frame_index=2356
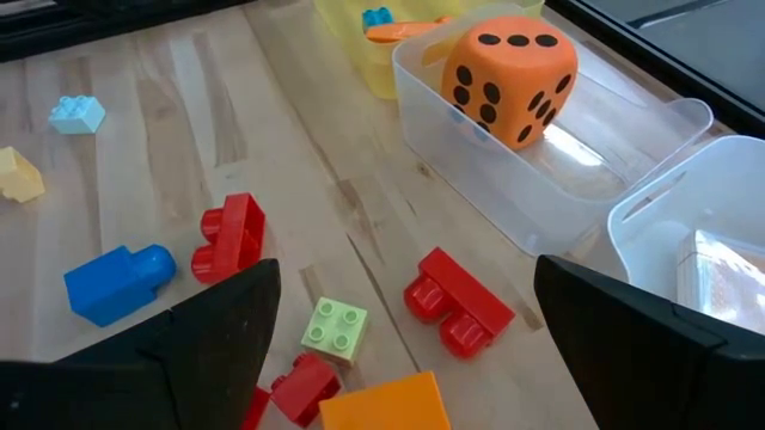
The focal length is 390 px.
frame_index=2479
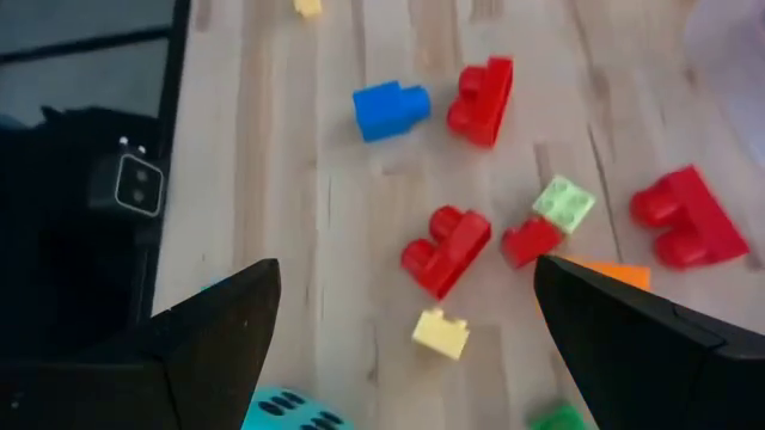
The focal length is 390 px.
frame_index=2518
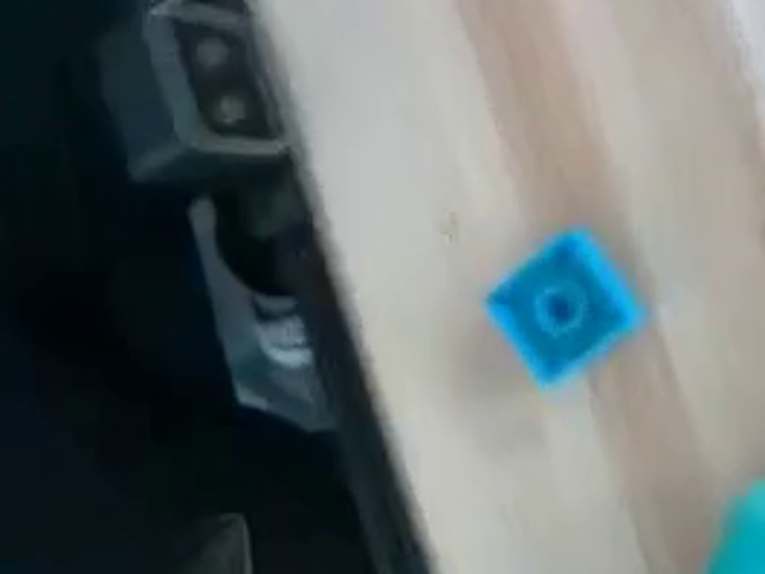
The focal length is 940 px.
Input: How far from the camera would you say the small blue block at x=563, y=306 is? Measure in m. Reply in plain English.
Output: About 0.263 m.
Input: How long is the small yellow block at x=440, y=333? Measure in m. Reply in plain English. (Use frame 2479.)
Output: About 0.033 m, I think.
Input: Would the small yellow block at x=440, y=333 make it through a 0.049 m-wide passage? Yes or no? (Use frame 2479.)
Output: Yes.
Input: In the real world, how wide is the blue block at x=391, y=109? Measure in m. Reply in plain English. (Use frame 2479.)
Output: Something like 0.042 m.
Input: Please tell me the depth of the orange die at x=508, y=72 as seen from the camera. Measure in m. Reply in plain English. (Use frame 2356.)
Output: 0.276 m, roughly.
